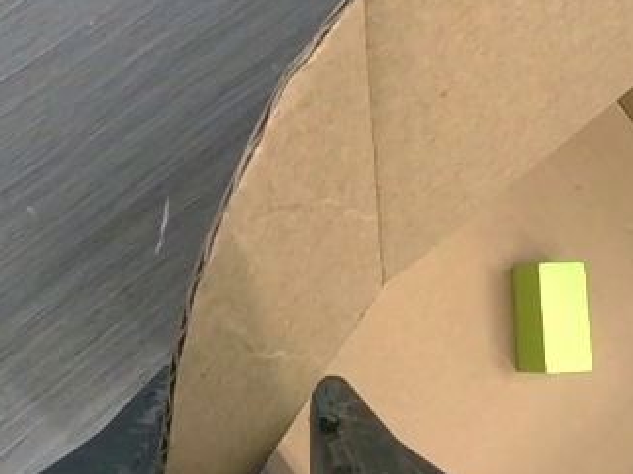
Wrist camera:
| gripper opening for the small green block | 3.2 cm |
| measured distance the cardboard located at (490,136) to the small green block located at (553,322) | 27.4 cm |
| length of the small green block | 5.0 cm |
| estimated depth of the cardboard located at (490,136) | 12.9 cm |
